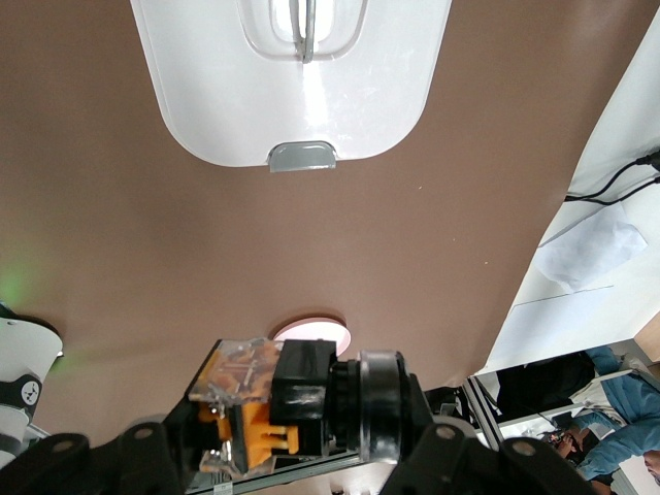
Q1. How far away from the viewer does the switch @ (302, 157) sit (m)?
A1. 0.375 meters

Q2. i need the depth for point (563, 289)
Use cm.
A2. 101.7 centimeters

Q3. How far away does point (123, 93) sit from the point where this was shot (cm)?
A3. 45.0 centimeters

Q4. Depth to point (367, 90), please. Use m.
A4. 0.347 meters

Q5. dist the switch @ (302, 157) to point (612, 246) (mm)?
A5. 838 millimeters

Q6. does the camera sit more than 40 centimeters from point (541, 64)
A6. yes

